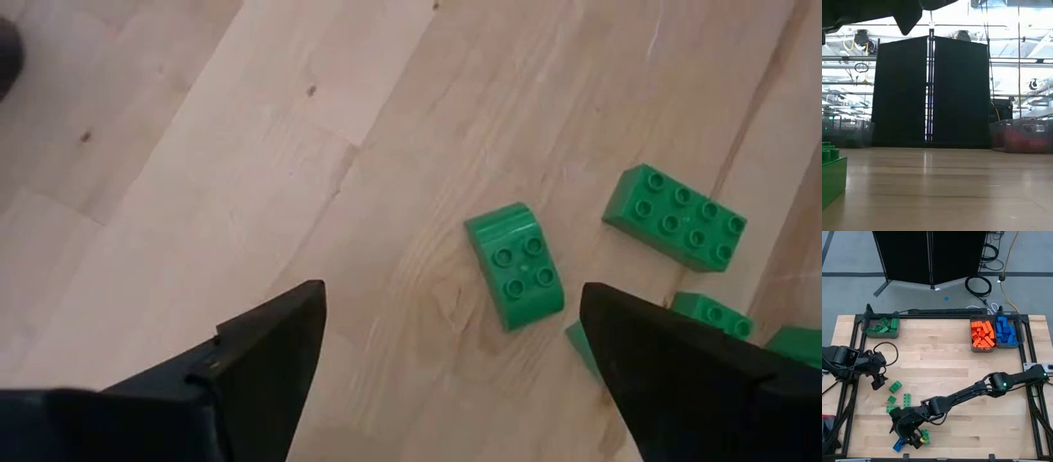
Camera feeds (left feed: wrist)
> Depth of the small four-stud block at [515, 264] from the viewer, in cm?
~20.7cm.
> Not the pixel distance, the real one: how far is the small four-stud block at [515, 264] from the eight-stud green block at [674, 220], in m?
~0.088m.
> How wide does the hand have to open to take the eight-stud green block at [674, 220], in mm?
~35mm.
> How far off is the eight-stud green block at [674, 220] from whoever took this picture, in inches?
~8.4in.
